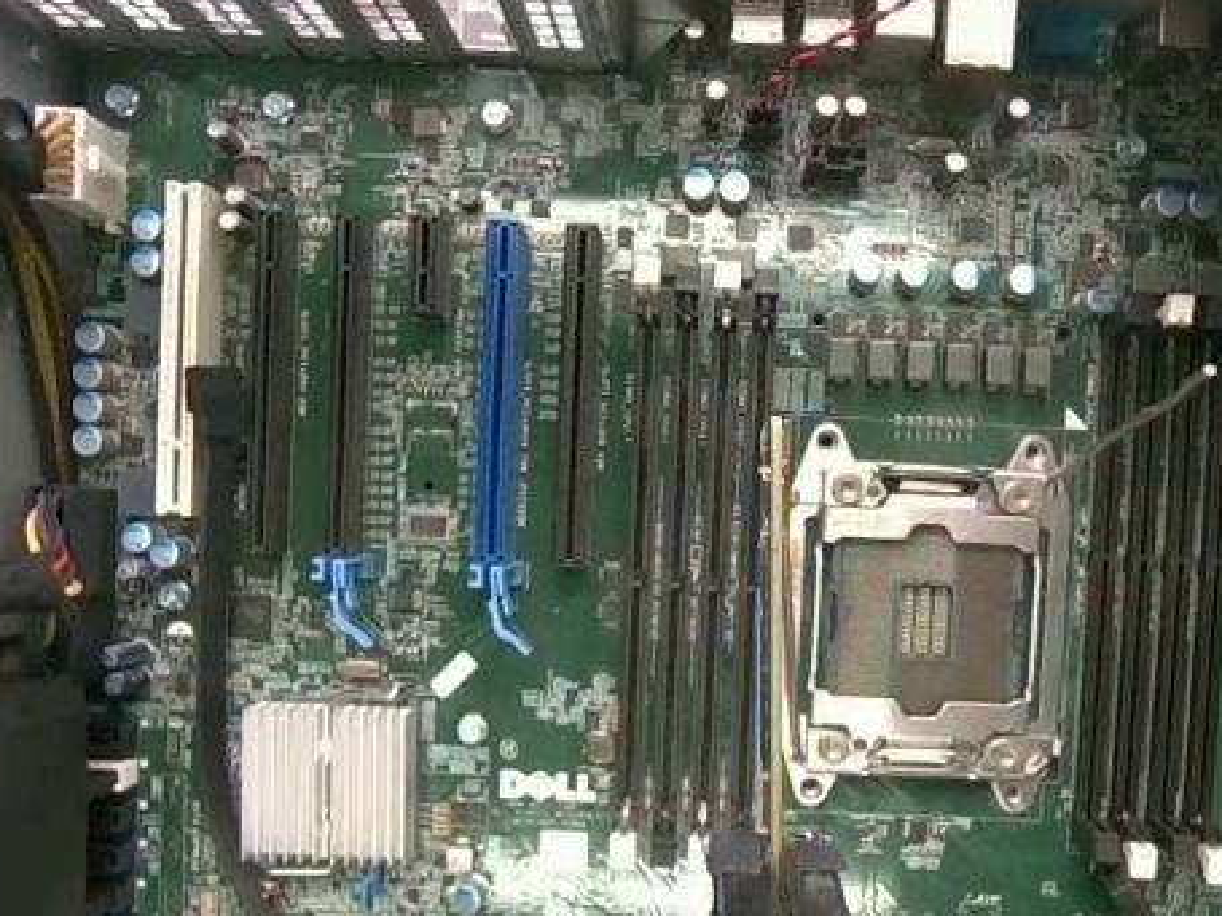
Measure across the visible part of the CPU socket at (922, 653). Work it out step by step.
Real size ≈ 8.3 cm
Endpoints: (918, 776), (930, 465)
Size in pixels = √((930 - 918)² + (776 - 465)²) = 311 px
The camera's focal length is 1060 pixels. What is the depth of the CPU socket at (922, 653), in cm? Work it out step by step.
Depth = focal length · real size / size in pixels = 1060 · 8.3 / 311 = 28.3 cm
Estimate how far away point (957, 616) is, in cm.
28.4
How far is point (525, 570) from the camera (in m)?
0.285
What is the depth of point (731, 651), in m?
0.284
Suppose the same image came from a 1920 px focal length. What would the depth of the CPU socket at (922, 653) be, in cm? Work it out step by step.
Depth = focal length · real size / size in pixels = 1920 · 8.3 / 311 = 51.2 cm
